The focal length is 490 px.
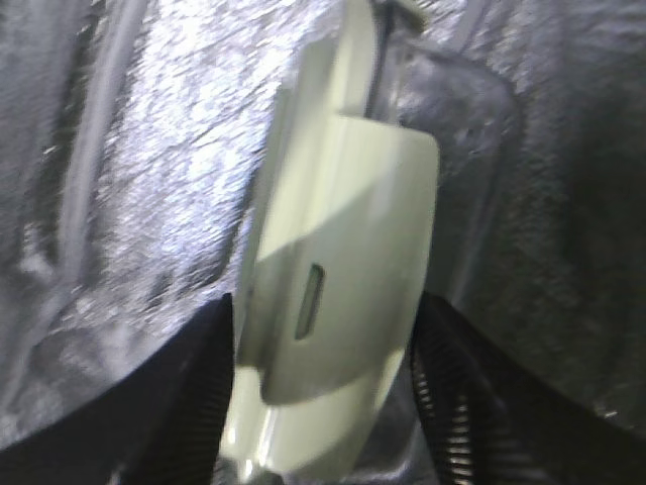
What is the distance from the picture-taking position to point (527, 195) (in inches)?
6.62

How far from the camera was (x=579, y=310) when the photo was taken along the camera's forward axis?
0.158m

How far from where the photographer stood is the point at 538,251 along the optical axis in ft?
0.542

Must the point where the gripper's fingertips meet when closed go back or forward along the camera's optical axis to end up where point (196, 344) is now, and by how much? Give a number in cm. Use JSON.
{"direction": "back", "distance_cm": 2.8}

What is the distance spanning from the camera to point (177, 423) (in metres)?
0.078

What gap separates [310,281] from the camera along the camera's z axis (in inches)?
4.04

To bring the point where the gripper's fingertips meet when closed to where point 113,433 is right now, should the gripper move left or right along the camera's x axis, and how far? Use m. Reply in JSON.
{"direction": "left", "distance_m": 0.027}

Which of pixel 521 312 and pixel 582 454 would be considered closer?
pixel 582 454

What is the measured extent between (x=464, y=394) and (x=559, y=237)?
9.7cm

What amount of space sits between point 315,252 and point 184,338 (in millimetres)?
30

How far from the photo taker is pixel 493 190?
173 mm

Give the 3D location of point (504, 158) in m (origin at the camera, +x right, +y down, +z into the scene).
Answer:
(0.062, -0.023, 0.172)

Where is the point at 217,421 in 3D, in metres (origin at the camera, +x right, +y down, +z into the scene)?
(-0.023, 0.041, 0.104)

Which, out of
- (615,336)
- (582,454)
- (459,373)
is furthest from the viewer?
(615,336)

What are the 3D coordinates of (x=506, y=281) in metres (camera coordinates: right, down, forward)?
(0.062, 0.020, 0.170)

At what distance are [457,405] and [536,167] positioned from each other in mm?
106

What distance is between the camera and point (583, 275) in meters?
0.158

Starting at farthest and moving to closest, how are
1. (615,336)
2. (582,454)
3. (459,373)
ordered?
(615,336), (459,373), (582,454)

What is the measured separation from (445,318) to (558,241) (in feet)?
0.265

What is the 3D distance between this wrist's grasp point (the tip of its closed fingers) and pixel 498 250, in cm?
8.1

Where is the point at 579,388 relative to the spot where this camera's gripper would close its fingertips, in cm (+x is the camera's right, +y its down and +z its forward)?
(8.0, 2.5, 3.4)

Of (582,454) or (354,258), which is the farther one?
(354,258)

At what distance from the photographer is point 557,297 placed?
6.35 inches

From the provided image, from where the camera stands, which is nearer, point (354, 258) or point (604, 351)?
point (354, 258)

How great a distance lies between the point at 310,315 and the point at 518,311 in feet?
0.307

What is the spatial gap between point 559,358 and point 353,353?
8.9 centimetres

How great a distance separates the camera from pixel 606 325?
0.503ft
